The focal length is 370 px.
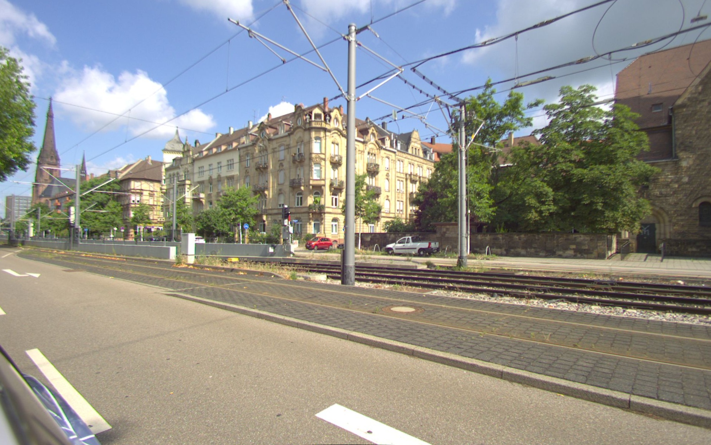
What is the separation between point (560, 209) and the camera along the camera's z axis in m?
25.5

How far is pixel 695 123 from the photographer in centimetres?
2635

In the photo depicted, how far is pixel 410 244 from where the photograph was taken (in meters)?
29.0

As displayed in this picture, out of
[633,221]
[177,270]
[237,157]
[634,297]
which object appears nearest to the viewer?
[634,297]

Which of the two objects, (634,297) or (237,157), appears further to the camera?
(237,157)

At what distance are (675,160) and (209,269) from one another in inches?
1274

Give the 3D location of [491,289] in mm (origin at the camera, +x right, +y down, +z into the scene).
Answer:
(4146, 1936, 10830)

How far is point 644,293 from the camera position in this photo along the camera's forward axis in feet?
32.5

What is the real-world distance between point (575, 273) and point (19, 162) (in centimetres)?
5132

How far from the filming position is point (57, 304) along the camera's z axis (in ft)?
24.7

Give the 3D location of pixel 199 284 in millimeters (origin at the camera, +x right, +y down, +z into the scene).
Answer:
(-4188, 1715, 10247)

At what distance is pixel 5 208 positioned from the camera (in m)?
52.4

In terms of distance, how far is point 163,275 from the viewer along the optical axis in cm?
1288

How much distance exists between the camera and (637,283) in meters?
11.4

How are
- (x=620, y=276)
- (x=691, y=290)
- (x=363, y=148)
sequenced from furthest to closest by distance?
(x=363, y=148), (x=620, y=276), (x=691, y=290)

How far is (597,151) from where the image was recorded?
2527 centimetres

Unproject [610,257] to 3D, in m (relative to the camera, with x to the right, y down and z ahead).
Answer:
(17.87, 2.41, 25.40)

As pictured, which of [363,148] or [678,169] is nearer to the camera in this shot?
[678,169]

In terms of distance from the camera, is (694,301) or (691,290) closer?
(694,301)

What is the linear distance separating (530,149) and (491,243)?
288 inches

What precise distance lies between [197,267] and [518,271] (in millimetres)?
13189

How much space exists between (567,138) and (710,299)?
23039 millimetres

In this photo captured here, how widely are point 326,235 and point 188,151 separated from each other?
1597 inches
